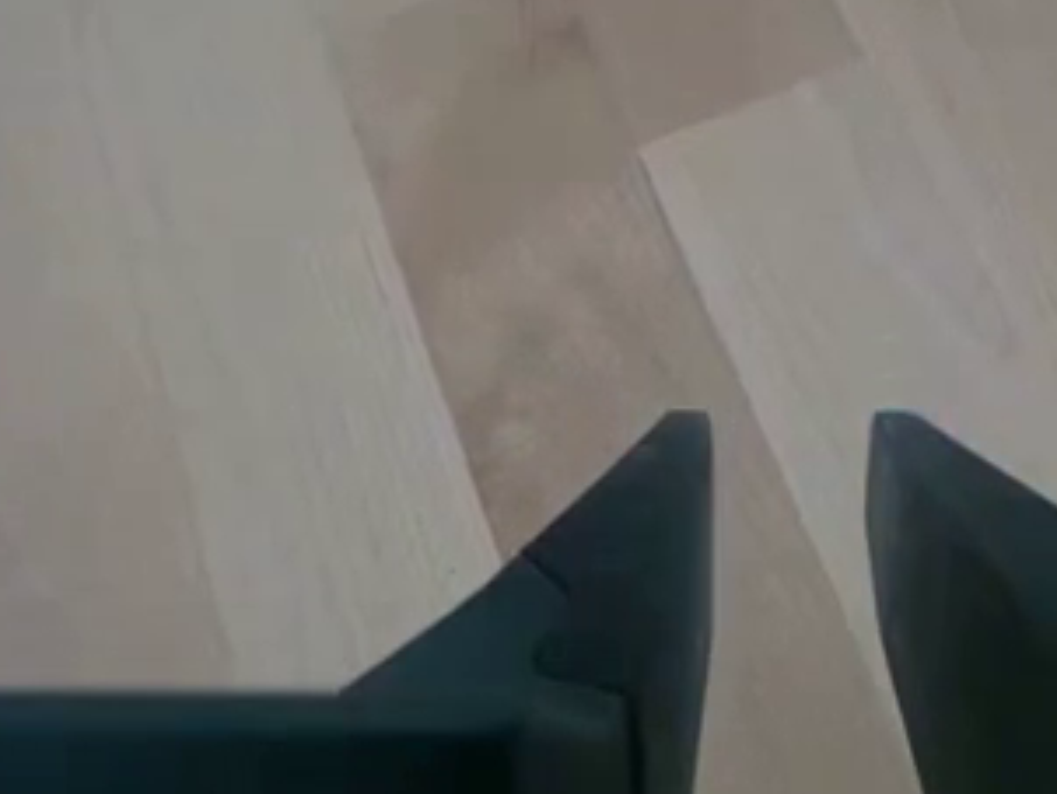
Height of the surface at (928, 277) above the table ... 0 mm
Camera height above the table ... 183 mm
